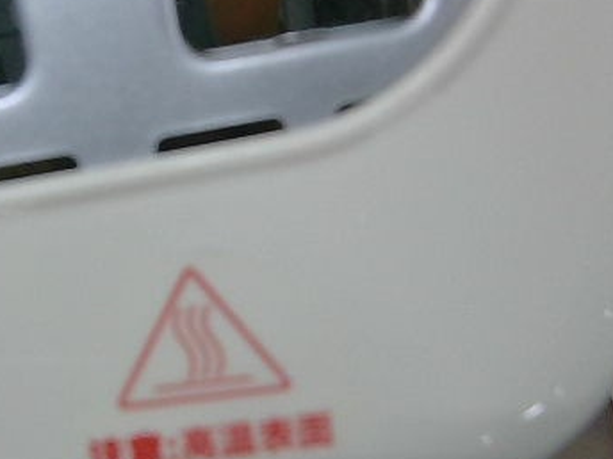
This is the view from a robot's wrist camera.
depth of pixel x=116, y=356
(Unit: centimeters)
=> Measured from the camera, pixel x=116, y=356 is 8.3 cm away.
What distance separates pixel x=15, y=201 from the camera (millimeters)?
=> Pixel x=15, y=201 has a depth from the camera of 82 mm.
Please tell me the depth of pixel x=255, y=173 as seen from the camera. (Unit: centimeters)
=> Pixel x=255, y=173 appears at a camera distance of 8.4 cm.
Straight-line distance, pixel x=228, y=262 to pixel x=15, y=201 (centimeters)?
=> The distance from pixel x=228, y=262 to pixel x=15, y=201 is 2.3 cm.
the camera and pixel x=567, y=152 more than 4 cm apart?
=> yes
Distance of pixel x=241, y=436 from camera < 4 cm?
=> no
